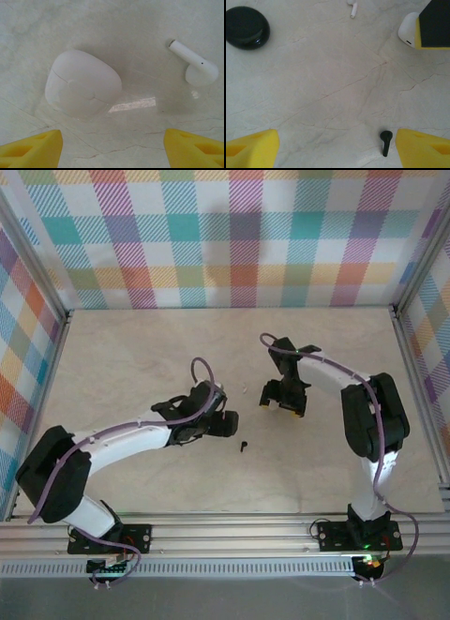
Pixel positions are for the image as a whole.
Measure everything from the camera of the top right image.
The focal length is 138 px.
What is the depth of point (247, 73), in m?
0.159
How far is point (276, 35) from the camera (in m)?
0.172
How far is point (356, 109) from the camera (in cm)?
17.8
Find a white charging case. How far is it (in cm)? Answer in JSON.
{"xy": [407, 30], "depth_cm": 19.6}
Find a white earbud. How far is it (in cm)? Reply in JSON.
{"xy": [353, 9], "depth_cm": 19.3}
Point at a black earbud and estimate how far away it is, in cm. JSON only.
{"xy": [386, 142], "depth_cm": 17.0}
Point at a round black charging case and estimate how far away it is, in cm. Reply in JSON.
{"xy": [247, 26], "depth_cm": 14.8}
